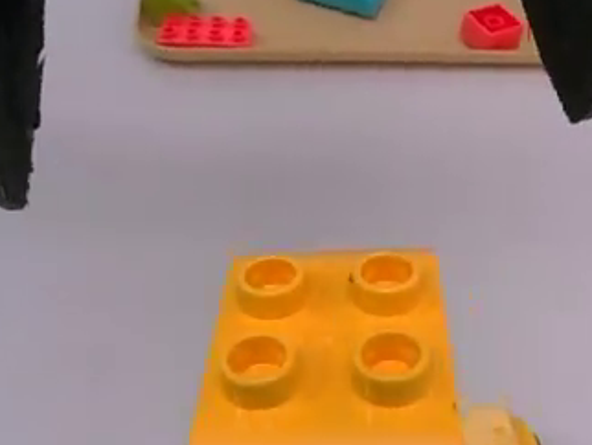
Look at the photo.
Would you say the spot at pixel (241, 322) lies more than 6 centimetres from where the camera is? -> Yes
